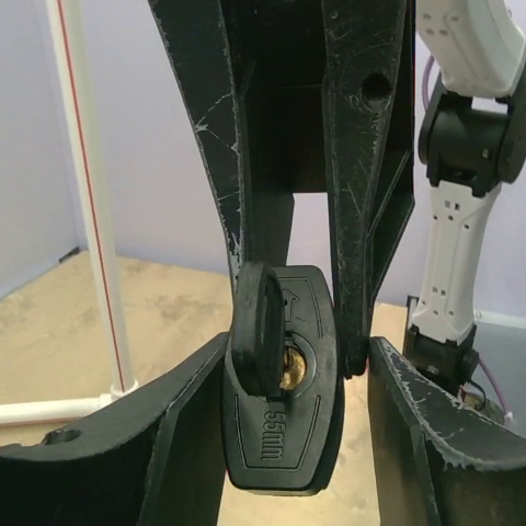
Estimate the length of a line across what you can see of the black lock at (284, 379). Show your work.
True span ≈ 5.5 cm
Edges: (277, 493), (291, 267)
Span in pixels = √((291 - 277)² + (493 - 267)²) = 226 px
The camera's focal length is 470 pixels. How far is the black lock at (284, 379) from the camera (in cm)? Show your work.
Depth = focal length · true span / span in pixels = 470 · 5.5 / 226 = 11.4 cm
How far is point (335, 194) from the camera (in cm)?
12.9
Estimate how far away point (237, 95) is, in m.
0.130
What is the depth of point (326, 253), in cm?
91.9
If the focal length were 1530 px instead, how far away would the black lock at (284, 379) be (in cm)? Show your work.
Depth = focal length · true span / span in pixels = 1530 · 5.5 / 226 = 37.2 cm
